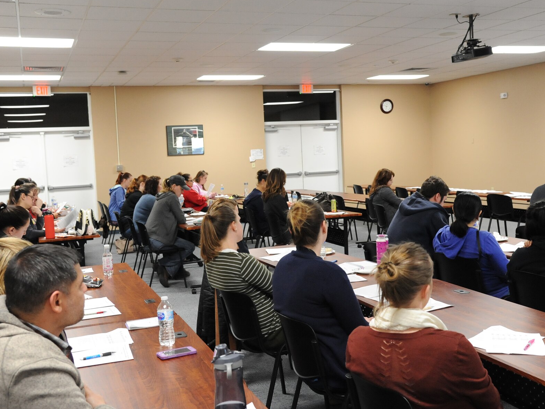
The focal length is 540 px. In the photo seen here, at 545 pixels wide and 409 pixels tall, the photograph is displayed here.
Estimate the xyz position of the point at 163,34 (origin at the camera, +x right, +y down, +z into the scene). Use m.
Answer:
(-1.27, -1.98, 6.30)

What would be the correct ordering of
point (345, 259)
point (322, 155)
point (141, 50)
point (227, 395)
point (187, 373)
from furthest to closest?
point (322, 155)
point (141, 50)
point (345, 259)
point (187, 373)
point (227, 395)

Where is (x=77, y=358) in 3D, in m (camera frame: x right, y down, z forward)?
(-0.79, 0.63, 2.23)

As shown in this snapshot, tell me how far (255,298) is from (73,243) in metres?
3.86

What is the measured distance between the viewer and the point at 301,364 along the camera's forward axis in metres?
2.52

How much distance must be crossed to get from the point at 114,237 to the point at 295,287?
8.94 metres

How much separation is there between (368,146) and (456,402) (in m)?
11.4

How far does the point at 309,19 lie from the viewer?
5840 millimetres

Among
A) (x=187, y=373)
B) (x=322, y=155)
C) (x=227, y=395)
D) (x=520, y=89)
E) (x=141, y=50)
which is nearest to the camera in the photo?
(x=227, y=395)

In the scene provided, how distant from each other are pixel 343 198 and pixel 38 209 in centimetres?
483

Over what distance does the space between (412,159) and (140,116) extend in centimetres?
649

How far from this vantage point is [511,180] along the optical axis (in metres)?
11.0

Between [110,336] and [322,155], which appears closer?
[110,336]

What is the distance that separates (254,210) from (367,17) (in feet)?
9.54

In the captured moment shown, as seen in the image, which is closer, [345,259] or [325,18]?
[345,259]

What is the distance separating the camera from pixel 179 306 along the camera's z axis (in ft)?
18.3

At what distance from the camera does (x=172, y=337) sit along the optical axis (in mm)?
2408

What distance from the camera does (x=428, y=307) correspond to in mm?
2670

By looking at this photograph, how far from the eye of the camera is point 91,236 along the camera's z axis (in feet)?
19.6

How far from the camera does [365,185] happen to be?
42.2 ft

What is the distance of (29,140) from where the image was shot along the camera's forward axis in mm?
10795

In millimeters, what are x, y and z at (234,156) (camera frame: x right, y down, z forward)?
(-823, -1061, 11906)

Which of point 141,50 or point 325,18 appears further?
point 141,50
